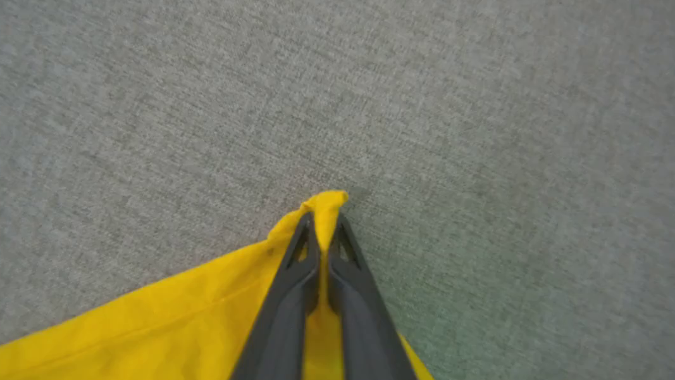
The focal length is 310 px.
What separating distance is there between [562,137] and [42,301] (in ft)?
0.64

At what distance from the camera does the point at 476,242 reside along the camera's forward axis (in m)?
0.11

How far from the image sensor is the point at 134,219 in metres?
0.10

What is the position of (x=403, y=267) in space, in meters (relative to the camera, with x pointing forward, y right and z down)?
(0.110, 0.023, 0.027)

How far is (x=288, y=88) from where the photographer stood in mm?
110

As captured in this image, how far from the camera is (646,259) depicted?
0.12 metres

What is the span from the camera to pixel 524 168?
0.386ft

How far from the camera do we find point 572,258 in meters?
0.12

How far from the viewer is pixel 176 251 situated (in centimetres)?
10.2

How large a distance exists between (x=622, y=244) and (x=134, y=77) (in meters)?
0.19

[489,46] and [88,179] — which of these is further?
[489,46]

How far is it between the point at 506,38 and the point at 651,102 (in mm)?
68

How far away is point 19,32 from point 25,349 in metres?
0.11

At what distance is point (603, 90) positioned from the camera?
0.409 feet

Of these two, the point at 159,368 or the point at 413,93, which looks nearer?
the point at 159,368

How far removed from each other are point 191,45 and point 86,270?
0.278 ft

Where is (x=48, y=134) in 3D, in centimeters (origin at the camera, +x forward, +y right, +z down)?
(9.9, -9.9, -1.9)

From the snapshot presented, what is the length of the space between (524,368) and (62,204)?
16.9 cm

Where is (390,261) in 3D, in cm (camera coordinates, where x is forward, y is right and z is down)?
(11.0, 1.8, 2.5)

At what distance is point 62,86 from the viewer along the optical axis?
101 millimetres
